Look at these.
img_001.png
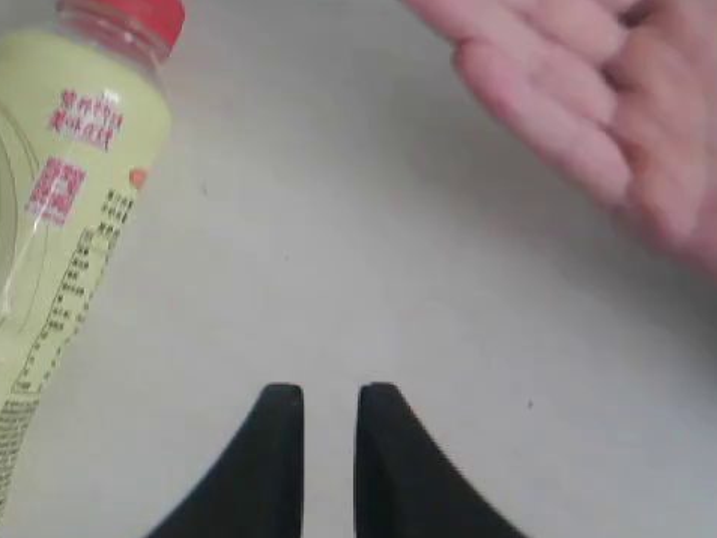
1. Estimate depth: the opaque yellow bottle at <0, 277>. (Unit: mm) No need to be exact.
about 212 millimetres
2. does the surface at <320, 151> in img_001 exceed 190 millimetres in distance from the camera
yes
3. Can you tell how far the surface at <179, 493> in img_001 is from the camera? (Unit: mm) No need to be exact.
about 266 millimetres
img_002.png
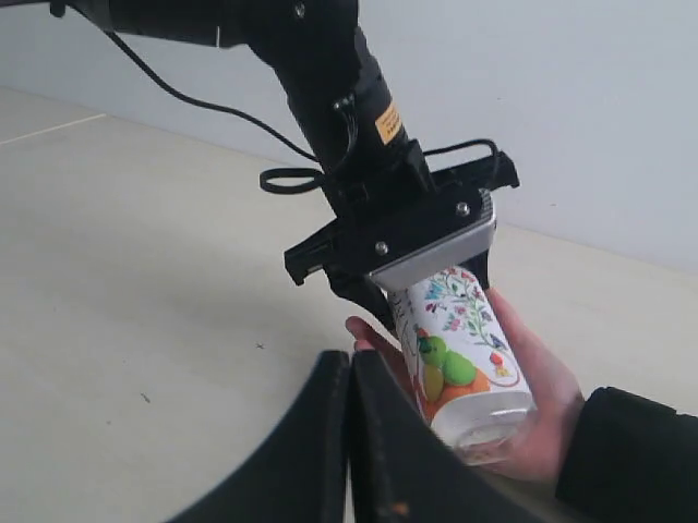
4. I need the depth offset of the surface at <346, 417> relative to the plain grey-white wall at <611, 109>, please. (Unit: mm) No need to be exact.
about -522 millimetres
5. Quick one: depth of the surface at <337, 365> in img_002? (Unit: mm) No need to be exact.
about 106 millimetres
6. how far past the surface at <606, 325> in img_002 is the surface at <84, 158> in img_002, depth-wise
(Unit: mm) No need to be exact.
about 308 millimetres
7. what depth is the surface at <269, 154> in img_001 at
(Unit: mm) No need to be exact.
about 286 millimetres
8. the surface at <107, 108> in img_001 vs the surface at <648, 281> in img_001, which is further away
the surface at <648, 281> in img_001
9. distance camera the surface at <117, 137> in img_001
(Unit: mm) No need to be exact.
about 227 millimetres
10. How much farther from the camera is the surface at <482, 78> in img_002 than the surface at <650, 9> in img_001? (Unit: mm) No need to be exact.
464 millimetres
